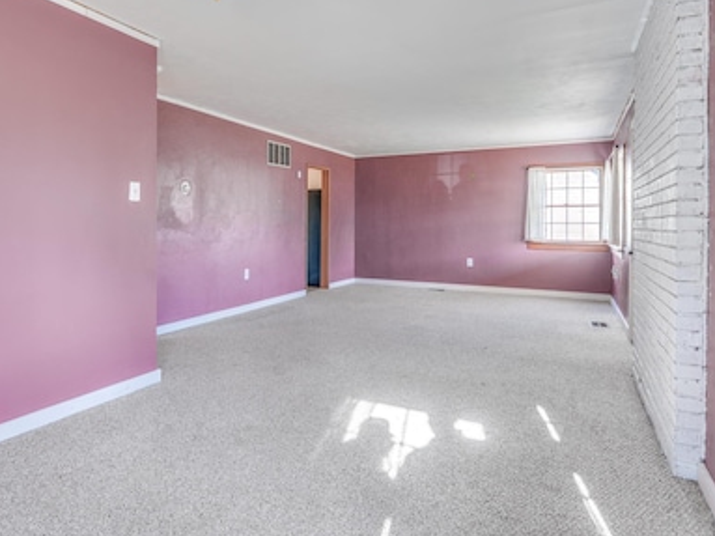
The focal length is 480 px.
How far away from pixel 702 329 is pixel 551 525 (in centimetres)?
99

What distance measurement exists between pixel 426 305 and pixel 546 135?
272 centimetres

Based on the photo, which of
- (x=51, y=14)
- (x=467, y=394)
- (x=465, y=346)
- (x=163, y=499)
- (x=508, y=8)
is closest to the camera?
(x=163, y=499)

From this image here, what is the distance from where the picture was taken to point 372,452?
237cm

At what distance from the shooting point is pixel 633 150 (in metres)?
3.64

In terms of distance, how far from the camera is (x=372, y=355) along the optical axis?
400 centimetres

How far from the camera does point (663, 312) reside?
8.35 ft

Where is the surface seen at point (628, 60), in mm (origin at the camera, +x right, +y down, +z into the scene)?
(1865, -1479, 3645)

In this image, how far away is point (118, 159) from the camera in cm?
263

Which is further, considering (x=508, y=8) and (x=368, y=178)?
(x=368, y=178)

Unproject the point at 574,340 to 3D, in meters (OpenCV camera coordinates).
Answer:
(1.88, 0.62, 4.79)

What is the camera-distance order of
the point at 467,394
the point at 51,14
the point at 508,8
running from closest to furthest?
the point at 51,14, the point at 508,8, the point at 467,394

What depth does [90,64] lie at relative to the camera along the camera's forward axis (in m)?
2.41

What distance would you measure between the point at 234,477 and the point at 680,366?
1.88 metres

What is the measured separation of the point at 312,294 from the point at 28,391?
489 centimetres

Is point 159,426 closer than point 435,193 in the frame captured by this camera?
Yes

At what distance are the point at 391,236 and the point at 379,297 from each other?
63.1 inches

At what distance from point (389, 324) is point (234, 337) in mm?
1664

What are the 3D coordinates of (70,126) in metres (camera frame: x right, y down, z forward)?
(-1.55, -0.76, 2.33)

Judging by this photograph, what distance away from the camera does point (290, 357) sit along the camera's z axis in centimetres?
386

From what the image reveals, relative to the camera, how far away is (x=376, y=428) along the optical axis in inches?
104

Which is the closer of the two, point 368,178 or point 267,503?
point 267,503

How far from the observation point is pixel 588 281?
724 cm
